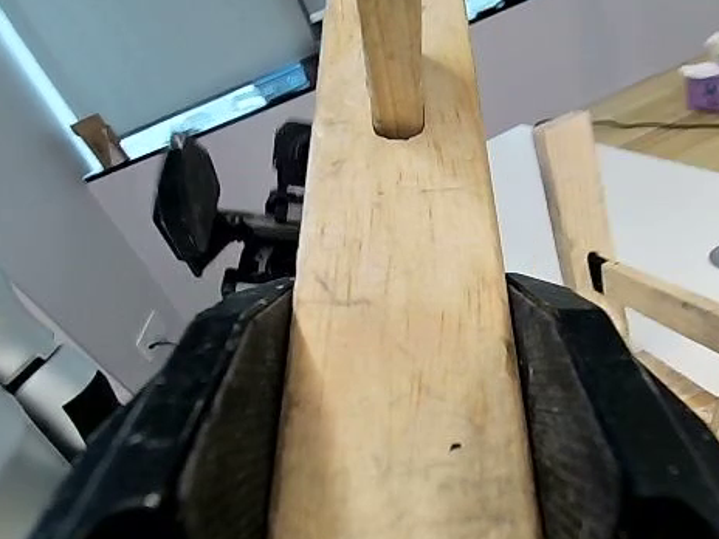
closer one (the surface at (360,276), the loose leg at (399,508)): The loose leg at (399,508).
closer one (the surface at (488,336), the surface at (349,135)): The surface at (488,336).
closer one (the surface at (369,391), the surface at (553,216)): The surface at (369,391).
